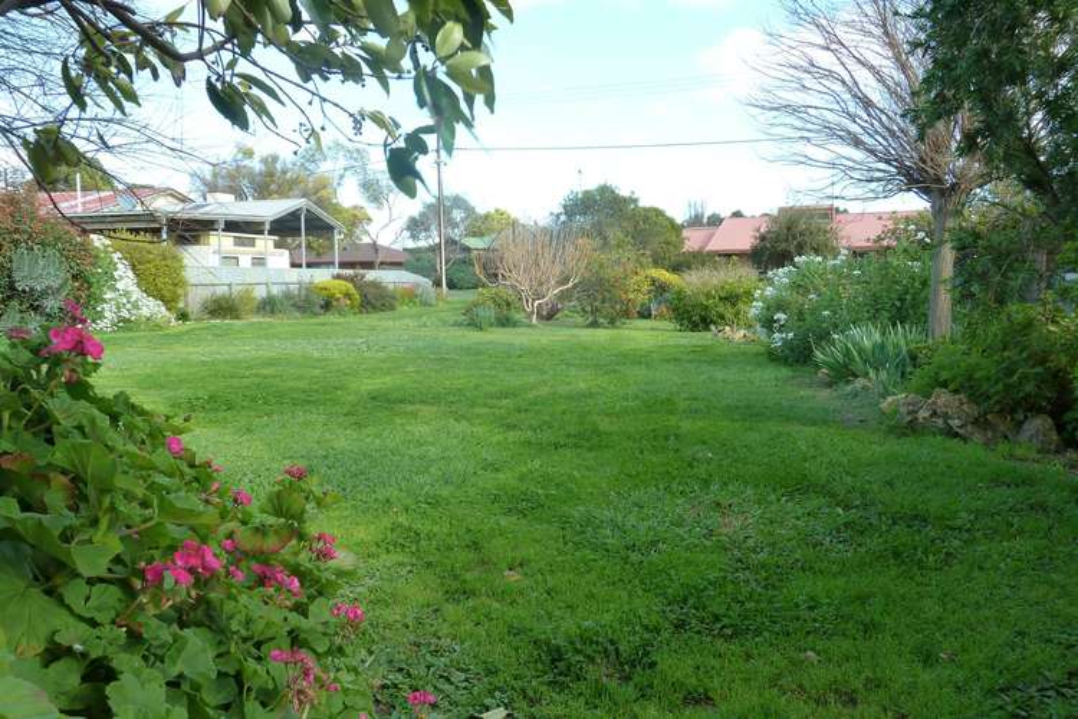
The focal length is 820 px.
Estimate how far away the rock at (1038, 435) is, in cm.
626.2
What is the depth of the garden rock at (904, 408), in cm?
707.0
